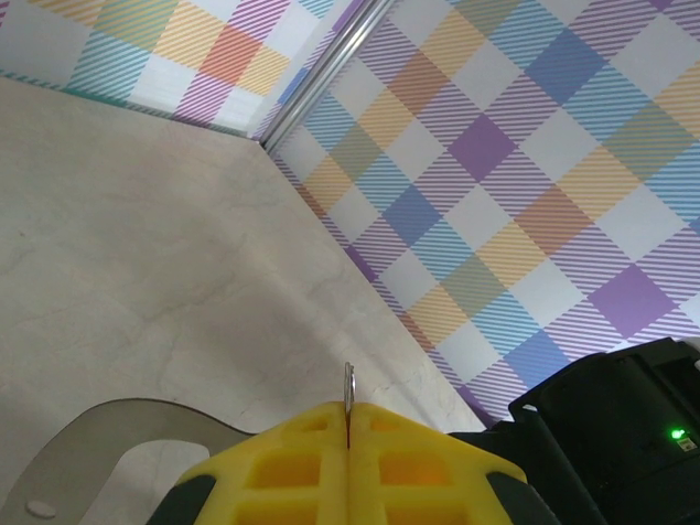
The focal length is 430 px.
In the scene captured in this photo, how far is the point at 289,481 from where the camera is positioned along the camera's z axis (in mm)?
73

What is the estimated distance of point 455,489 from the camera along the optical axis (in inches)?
2.41

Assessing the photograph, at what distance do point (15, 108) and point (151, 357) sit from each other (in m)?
0.327

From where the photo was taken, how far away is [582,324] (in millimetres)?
724

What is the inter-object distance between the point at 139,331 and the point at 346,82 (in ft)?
2.235

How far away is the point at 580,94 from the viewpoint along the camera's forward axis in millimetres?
697

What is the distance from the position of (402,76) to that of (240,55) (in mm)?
302

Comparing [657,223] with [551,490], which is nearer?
[551,490]

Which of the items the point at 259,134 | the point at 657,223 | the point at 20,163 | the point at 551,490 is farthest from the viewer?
the point at 259,134

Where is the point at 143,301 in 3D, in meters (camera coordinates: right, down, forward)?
(-0.195, 0.037, 0.404)

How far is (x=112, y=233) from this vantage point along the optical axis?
436 mm

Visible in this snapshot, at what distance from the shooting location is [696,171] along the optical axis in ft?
2.097

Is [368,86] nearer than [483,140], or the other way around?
[483,140]

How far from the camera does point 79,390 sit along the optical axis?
30.8 centimetres

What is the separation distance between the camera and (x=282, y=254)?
25.48 inches

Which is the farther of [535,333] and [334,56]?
[334,56]

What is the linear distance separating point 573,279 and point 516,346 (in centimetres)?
15.2

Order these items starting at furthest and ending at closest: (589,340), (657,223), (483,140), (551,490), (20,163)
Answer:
1. (483,140)
2. (589,340)
3. (657,223)
4. (20,163)
5. (551,490)

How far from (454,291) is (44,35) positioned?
716mm

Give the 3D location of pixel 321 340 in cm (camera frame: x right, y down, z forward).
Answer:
(-3.8, 10.2, 56.6)

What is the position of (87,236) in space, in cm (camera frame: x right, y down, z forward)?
(-25.3, -2.5, 41.1)

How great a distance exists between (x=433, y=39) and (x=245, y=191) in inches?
17.65

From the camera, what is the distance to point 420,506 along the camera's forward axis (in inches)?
2.34
